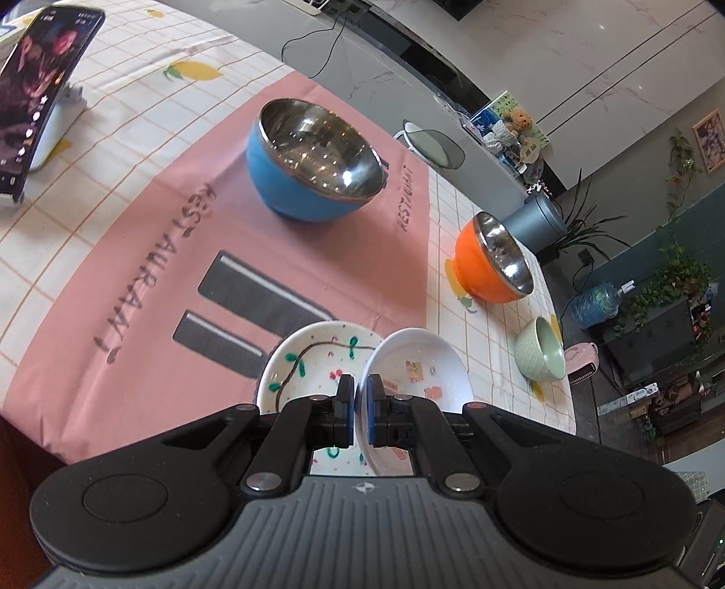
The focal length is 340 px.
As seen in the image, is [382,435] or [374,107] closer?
[382,435]

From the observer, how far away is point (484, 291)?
384 mm

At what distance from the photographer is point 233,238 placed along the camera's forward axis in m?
0.237

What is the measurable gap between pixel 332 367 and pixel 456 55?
1631 mm

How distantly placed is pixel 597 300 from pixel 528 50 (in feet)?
5.621

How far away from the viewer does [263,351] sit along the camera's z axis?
8.43 inches

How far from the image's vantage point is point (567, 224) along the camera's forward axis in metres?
1.694

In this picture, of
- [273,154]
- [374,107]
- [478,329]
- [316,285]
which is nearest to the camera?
[273,154]

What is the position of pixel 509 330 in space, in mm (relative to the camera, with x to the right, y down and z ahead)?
(210, 39, 450)

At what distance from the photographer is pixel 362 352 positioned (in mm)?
246

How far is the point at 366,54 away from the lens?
111.2 centimetres

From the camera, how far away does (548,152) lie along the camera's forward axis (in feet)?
4.916

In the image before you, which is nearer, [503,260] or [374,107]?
[503,260]

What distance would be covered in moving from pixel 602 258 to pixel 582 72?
1.317 m

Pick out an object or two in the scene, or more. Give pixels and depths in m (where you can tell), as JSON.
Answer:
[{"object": "green bowl", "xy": [542, 349]}, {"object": "vine-painted plate", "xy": [308, 363], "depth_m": 0.213}, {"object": "orange steel-lined bowl", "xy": [494, 258]}, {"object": "blue steel-lined bowl", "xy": [313, 168], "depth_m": 0.277}, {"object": "stand", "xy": [60, 124]}, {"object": "pink mat", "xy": [136, 218], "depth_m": 0.191}]

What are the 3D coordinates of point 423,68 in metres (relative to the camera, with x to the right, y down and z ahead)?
(0.300, -1.150, 1.341)

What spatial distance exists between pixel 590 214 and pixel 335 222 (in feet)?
6.759

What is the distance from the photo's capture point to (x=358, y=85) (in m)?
1.223
